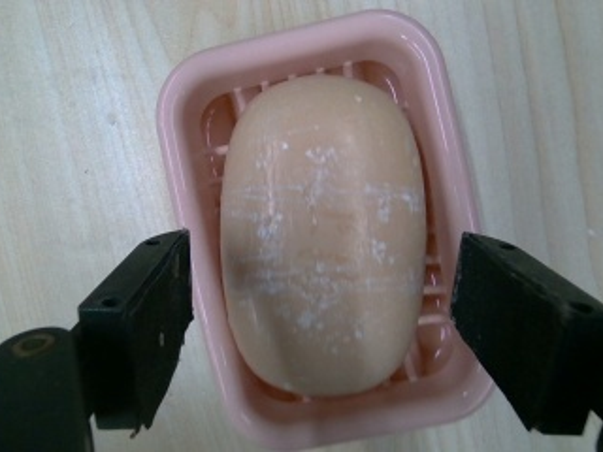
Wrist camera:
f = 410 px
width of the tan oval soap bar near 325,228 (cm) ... 6
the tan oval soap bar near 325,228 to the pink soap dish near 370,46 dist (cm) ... 5
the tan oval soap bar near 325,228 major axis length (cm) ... 9
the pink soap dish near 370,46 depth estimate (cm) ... 12
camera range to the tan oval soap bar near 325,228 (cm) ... 11
